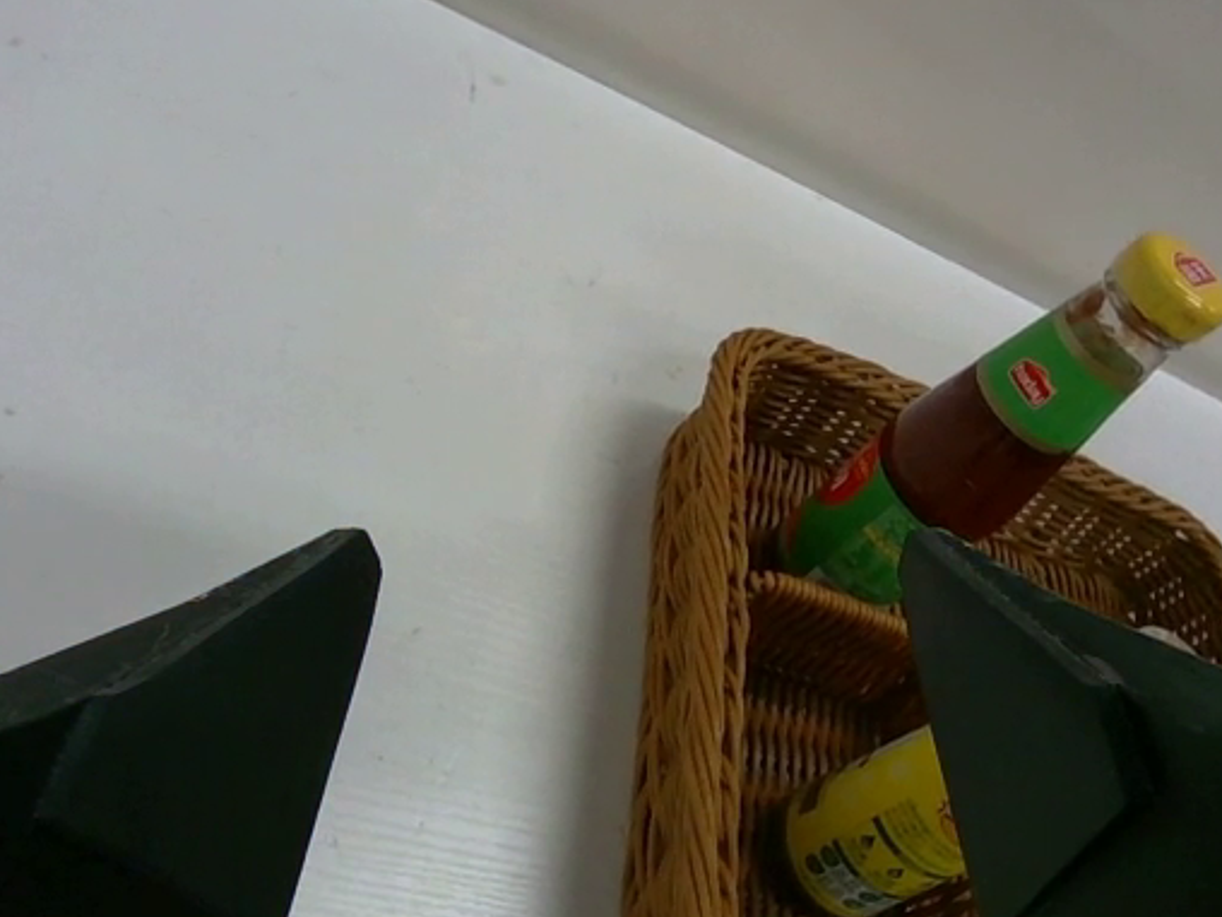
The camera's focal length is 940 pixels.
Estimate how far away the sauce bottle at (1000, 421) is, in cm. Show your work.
True size ≈ 4.3 cm
Edge pixels: (958, 375), (1051, 476)
Size in pixels = √((1051 - 958)² + (476 - 375)²) = 137 px
Depth = focal length · true size / size in pixels = 940 · 4.3 / 137 = 29.5 cm
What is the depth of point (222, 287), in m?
0.35
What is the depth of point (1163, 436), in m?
0.64
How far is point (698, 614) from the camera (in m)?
0.29
